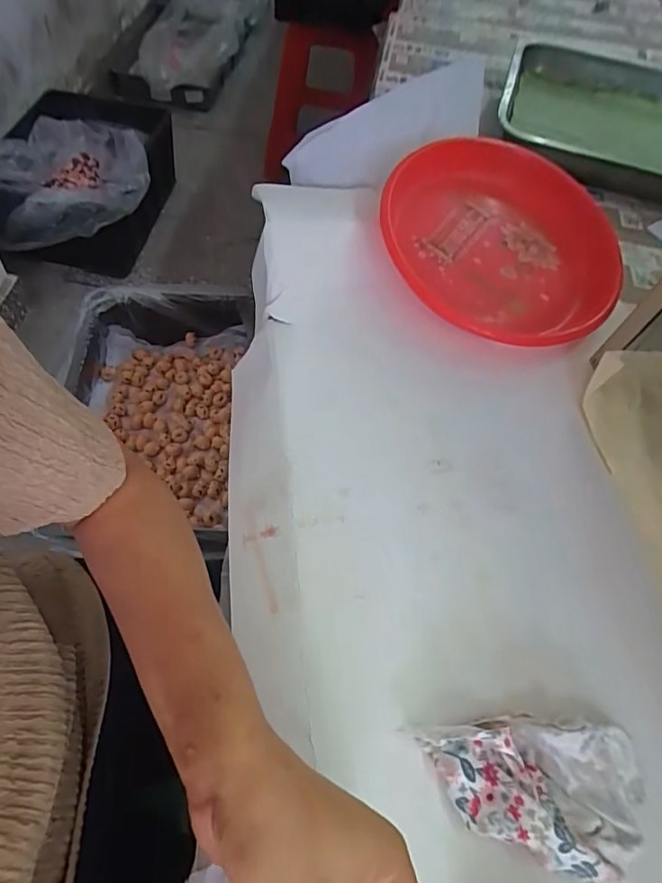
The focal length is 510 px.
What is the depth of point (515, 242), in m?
0.470
